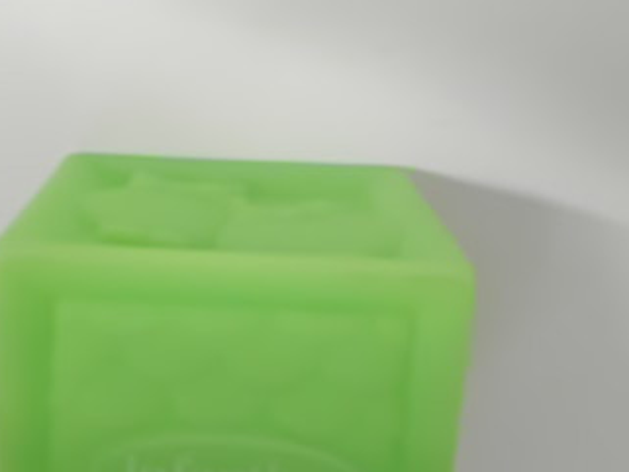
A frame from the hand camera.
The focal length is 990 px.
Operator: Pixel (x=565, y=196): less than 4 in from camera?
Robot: no
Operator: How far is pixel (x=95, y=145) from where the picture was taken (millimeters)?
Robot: about 154 mm
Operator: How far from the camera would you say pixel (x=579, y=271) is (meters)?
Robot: about 0.165 m
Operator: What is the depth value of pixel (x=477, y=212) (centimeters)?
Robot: about 16.1 cm
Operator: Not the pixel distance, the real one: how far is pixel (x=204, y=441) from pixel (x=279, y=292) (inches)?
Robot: about 0.8 in
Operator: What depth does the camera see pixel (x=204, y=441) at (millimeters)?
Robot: about 111 mm
